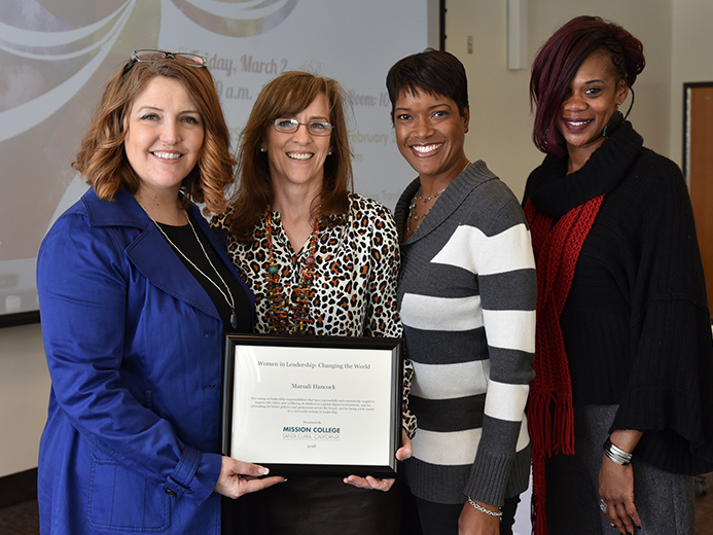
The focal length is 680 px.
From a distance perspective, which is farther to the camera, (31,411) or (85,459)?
(31,411)

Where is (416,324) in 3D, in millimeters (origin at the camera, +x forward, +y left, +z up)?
(1644, -144, -137)

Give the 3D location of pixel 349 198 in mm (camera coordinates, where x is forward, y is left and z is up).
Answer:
(1714, 18, 174)

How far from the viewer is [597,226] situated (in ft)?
5.62

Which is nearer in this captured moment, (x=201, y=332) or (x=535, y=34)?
(x=201, y=332)

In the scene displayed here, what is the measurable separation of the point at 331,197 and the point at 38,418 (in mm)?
2480

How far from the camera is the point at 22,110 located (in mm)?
3072

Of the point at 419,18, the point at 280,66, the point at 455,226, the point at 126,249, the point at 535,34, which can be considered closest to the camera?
the point at 126,249

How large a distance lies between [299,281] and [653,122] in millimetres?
7452

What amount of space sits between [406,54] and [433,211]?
129 inches

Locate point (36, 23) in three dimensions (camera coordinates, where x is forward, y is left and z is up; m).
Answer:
(3.08, 1.44, 1.10)

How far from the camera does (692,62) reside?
8068mm

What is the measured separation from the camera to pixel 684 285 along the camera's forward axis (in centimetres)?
160

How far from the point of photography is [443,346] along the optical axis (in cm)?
162

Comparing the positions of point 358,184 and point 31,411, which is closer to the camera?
point 31,411

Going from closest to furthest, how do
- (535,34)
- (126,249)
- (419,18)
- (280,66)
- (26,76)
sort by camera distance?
(126,249) < (26,76) < (280,66) < (419,18) < (535,34)

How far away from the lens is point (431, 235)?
5.46 ft

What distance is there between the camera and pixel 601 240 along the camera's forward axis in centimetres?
170

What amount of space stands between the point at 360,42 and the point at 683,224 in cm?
315

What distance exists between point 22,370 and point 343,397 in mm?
2483

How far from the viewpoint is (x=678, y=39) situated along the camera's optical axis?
321 inches

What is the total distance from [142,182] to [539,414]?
115cm

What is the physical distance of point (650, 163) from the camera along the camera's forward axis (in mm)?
1692
